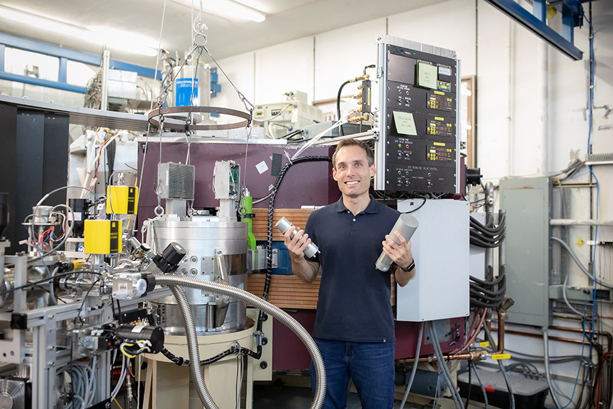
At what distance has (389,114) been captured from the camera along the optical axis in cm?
211

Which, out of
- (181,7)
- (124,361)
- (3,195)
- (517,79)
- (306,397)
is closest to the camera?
(3,195)

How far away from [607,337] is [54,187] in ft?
12.3

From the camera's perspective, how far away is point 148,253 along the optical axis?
1.60m

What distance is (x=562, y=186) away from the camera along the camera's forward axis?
11.3 feet

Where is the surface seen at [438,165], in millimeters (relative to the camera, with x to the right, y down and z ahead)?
(671, -196, 2238)

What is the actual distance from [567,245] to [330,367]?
102 inches

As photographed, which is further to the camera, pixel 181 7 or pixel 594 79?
pixel 181 7

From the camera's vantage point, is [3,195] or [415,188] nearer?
[3,195]

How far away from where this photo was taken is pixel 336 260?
5.59 ft

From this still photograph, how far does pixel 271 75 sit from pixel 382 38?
150 inches

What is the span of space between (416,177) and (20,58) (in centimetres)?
557

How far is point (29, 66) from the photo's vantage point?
13.9ft

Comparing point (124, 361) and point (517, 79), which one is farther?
point (517, 79)

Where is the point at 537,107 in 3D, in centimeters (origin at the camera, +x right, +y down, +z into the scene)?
(187, -79, 356)

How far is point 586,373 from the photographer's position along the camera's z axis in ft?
10.5

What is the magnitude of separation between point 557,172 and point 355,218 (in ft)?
8.28

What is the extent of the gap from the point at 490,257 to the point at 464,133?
79 centimetres

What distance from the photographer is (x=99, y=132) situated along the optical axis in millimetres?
3225

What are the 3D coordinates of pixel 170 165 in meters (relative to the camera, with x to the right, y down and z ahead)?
(-0.62, -0.17, 1.99)

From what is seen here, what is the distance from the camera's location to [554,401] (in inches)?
129

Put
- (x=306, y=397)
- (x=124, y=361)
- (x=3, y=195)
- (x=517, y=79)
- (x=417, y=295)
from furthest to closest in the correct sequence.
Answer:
(x=517, y=79) → (x=306, y=397) → (x=417, y=295) → (x=124, y=361) → (x=3, y=195)

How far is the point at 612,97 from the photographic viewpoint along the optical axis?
10.7 ft
